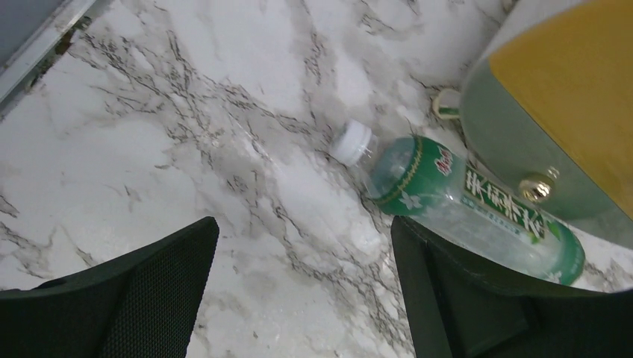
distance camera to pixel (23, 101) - 203 mm
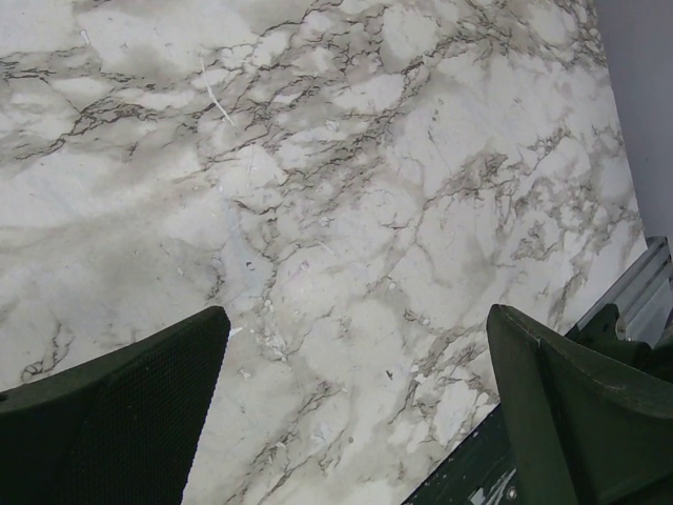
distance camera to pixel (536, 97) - 479 mm
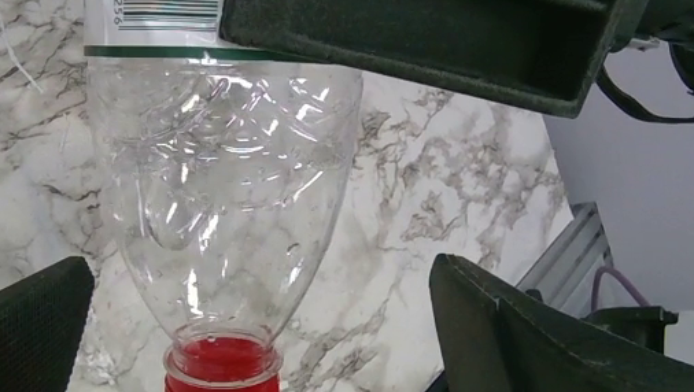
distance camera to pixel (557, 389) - 89 mm
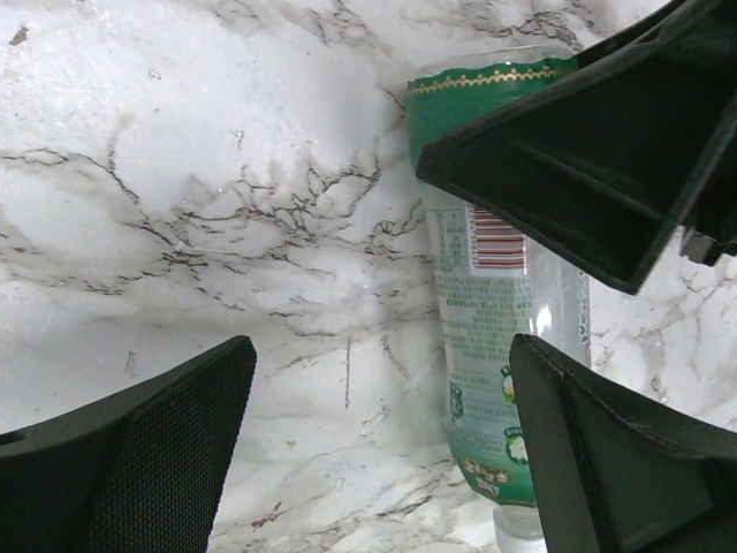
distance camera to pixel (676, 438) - 70 mm
